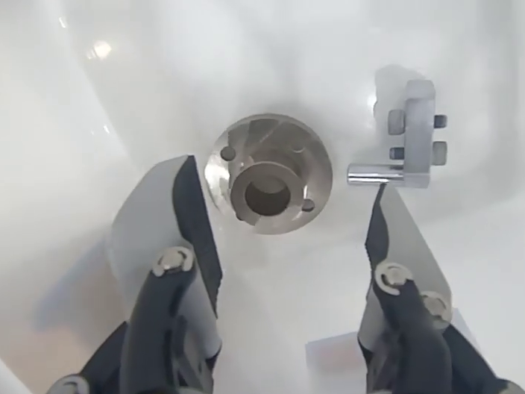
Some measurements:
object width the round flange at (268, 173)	0.05 m
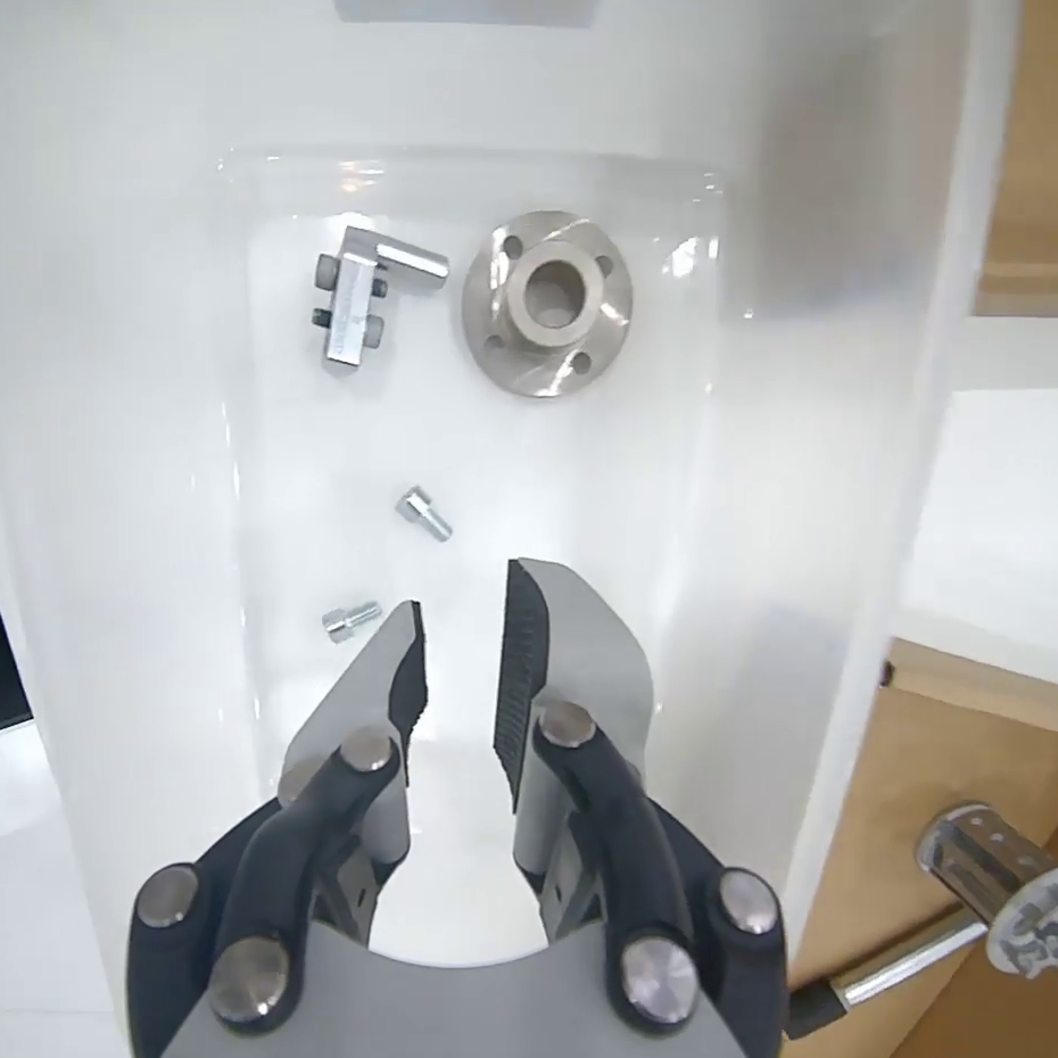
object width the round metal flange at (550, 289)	0.06 m
